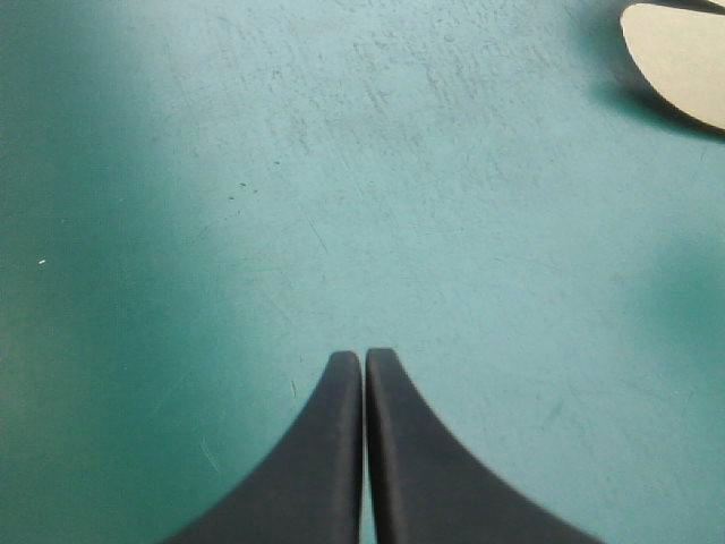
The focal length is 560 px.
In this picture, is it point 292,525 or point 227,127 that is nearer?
point 292,525

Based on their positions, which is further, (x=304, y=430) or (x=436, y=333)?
(x=436, y=333)

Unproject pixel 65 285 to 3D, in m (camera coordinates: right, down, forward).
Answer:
(-0.181, 0.025, 0.350)

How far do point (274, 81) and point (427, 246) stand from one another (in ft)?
0.624

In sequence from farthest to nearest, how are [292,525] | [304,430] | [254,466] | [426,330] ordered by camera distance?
[426,330], [254,466], [304,430], [292,525]

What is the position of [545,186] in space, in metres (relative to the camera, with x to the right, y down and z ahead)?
(0.132, -0.041, 0.396)

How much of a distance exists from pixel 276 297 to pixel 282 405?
0.067 metres

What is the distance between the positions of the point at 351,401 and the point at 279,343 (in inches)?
9.63

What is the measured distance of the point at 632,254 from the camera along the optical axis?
368 millimetres

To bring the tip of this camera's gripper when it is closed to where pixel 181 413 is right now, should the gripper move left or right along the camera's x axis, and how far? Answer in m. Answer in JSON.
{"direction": "left", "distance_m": 0.098}

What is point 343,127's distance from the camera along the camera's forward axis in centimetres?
42.3

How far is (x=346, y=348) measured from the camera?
33.1 cm

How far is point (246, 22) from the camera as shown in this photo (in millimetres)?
485

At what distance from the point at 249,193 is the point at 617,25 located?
351 millimetres

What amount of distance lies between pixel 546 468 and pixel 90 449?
241mm

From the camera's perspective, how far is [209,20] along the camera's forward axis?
48.5cm

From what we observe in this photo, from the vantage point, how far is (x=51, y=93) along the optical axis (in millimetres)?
436

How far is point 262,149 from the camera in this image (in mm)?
410

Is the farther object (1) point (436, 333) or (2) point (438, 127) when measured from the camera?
(2) point (438, 127)

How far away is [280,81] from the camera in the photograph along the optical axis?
1.469 ft

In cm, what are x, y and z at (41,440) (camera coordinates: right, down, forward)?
(-16.8, 10.4, 30.1)

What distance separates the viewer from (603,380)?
1.063ft

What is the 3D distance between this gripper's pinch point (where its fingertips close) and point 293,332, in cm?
22.0

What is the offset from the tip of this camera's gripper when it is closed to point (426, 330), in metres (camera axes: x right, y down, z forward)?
(0.040, 0.021, 0.218)

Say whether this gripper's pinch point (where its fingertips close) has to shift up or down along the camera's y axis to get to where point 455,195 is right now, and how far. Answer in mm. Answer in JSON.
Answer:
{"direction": "up", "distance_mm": 66}

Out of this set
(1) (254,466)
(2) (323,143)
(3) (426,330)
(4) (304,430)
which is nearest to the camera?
(4) (304,430)

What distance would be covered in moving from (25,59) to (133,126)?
0.123 meters
